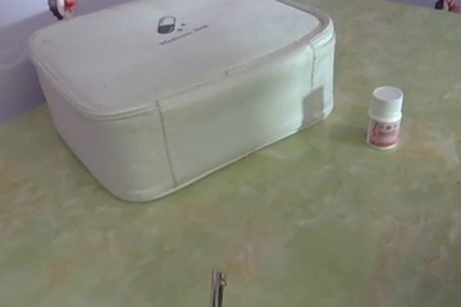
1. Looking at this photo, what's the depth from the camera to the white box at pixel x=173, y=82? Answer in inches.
About 16.1 in
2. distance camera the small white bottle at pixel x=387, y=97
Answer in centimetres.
About 42.8 cm
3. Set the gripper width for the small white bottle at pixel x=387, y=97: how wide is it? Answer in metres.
About 0.027 m
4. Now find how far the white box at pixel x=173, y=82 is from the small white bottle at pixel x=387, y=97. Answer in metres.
About 0.182 m
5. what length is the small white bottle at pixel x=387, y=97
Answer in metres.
About 0.056 m
